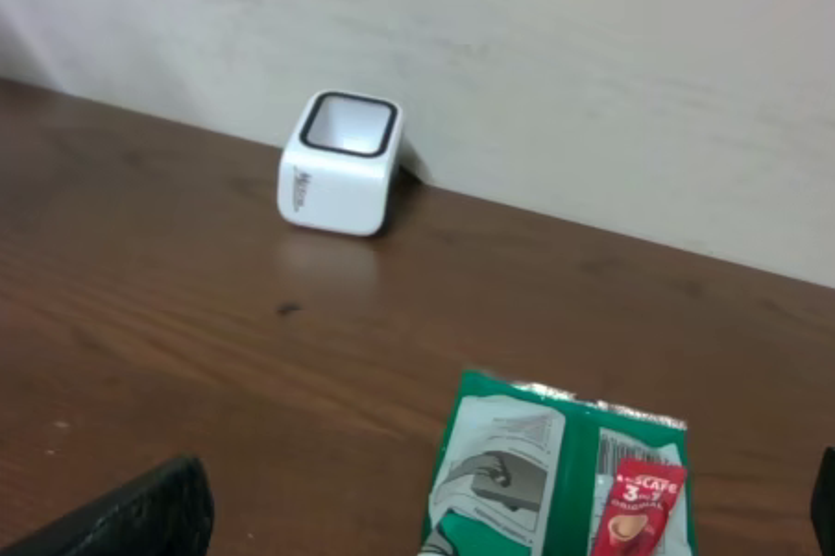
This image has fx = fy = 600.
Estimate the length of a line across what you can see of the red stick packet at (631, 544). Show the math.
Actual span ≈ 2.5 cm
Edge pixels: (597, 535), (653, 551)
Span in pixels = sqrt((653 - 597)^2 + (551 - 535)^2) = 58 px
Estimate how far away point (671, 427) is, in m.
0.355
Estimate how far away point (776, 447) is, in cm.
37.9
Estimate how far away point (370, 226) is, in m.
0.499
